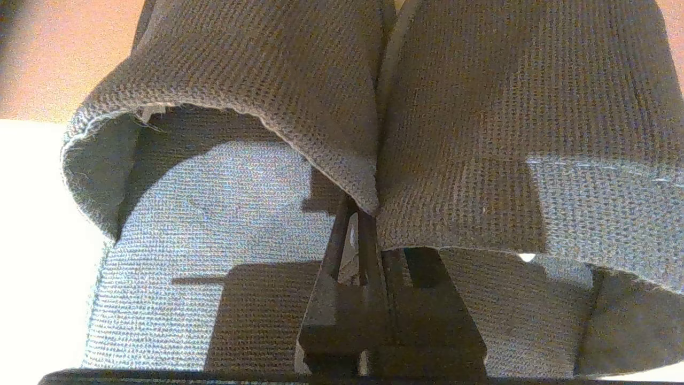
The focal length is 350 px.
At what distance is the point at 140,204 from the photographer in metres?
0.157

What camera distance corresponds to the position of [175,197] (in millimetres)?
158

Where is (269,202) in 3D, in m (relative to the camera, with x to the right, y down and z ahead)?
(-0.033, 0.002, 0.158)

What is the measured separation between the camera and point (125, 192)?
157 millimetres

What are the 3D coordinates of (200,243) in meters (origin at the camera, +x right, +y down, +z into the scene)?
(-0.062, 0.020, 0.152)

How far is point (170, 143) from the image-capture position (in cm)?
15.5

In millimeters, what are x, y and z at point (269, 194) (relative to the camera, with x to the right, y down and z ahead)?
(-33, -2, 158)

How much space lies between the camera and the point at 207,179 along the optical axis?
0.157 m

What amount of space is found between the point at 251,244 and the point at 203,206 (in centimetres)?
2.8

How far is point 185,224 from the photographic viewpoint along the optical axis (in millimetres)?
154

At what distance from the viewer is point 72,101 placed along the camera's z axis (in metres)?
0.145

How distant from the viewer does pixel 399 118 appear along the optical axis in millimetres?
135

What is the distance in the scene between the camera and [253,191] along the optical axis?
15.8cm
